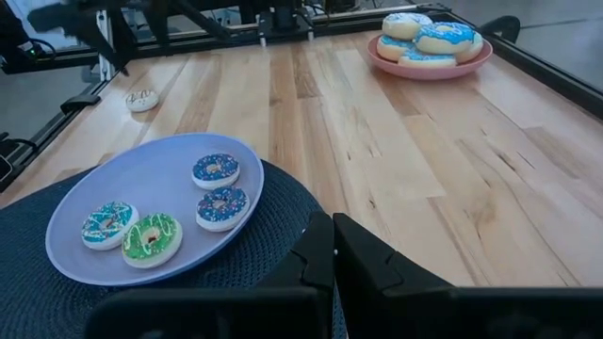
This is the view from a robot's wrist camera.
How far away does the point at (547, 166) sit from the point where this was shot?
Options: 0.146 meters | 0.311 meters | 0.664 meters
0.311 meters
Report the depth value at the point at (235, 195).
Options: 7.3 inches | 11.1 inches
11.1 inches
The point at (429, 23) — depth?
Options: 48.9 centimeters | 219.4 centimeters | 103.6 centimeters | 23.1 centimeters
48.9 centimeters
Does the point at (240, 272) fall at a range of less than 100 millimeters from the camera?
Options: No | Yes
No
